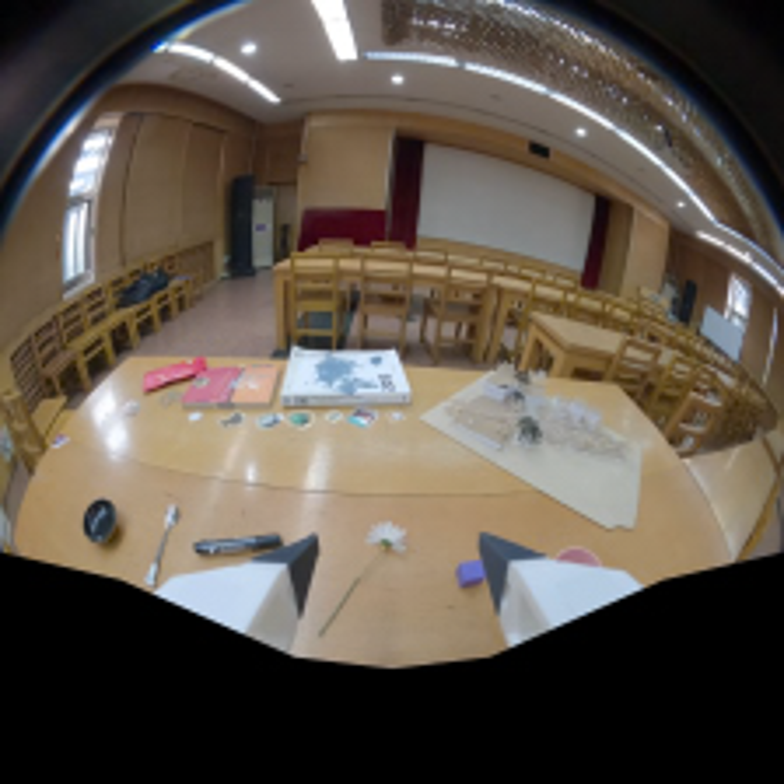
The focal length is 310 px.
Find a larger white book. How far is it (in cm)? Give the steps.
Position in the image: (313, 376)
Endpoints: (285, 376), (404, 376)
Size in pixels = 404 - 285 = 119 px
Physical size ≈ 28.1 cm
Depth = focal length * physical size / size in pixels = 310 * 28.1 / 119 = 73.2 cm
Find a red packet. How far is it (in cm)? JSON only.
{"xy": [180, 372], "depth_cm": 69.0}
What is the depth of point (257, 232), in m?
5.238
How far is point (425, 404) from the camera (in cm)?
70.0
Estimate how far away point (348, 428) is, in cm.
60.2
